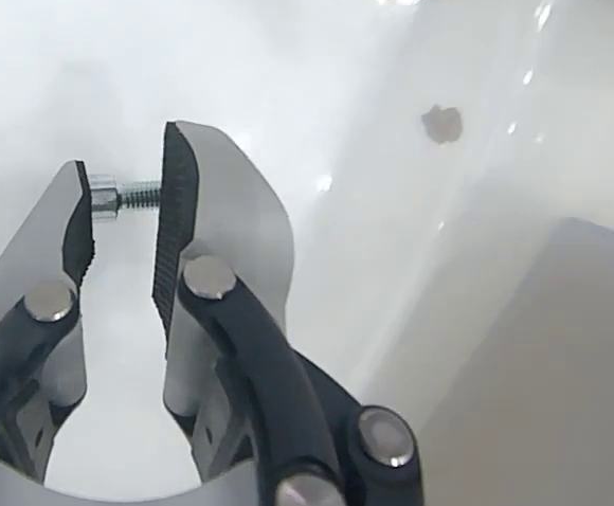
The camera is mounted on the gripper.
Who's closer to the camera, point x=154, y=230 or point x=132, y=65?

point x=132, y=65

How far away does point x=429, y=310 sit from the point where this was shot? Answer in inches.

7.6 inches

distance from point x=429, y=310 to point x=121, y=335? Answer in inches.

4.0 inches

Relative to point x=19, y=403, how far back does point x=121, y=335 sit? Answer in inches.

3.9 inches

